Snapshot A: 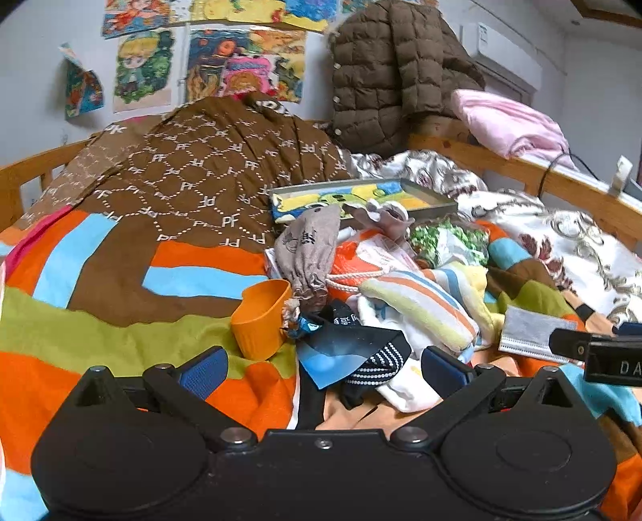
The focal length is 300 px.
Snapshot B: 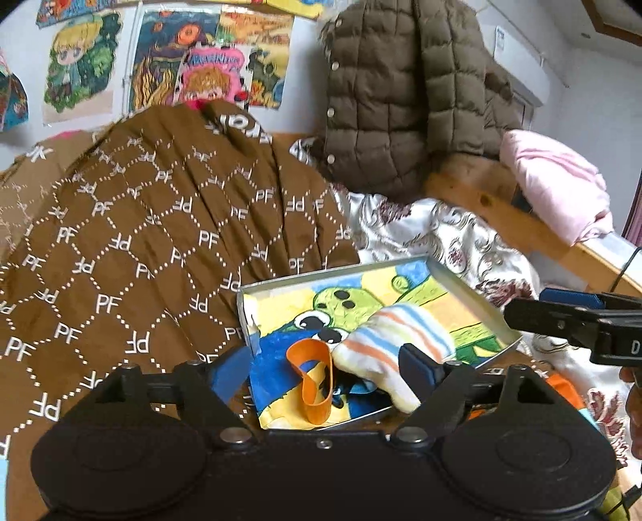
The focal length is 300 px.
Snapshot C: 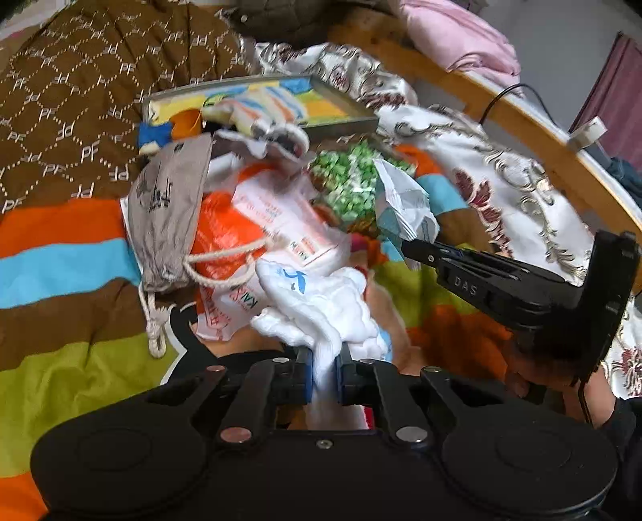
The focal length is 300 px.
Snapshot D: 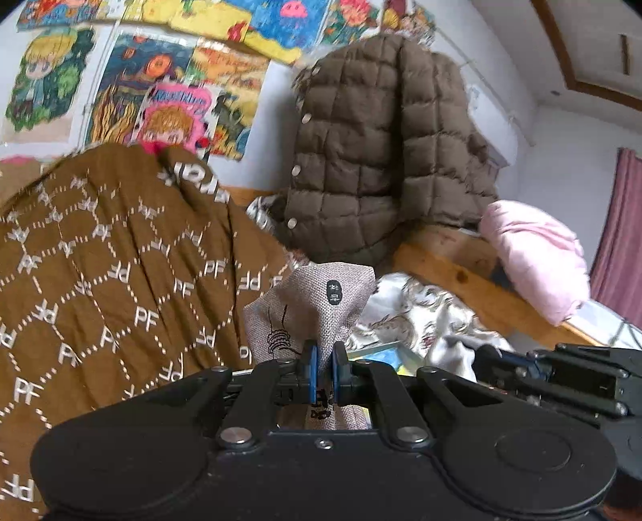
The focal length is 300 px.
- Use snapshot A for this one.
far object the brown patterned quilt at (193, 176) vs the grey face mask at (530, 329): The brown patterned quilt.
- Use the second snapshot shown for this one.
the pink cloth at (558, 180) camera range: 430 mm.
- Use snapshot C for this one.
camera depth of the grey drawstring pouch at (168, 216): 213 mm.
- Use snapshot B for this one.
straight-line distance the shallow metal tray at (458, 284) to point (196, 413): 498 mm.
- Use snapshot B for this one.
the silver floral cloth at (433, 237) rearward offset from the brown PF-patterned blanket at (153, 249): 186 mm.
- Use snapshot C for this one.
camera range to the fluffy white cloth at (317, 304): 153 mm.
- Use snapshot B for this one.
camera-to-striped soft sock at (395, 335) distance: 323 mm.
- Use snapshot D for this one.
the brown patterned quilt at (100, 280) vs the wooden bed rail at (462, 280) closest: The brown patterned quilt.
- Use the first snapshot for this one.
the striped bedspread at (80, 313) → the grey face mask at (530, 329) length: 449 mm.
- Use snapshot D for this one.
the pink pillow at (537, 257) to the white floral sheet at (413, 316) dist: 259 mm.
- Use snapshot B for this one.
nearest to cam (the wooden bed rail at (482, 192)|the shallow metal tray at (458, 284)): The shallow metal tray.
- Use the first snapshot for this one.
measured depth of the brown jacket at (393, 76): 866 mm.
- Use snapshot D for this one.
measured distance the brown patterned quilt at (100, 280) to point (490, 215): 648 mm.
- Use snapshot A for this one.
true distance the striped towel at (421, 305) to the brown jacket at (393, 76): 961 mm.
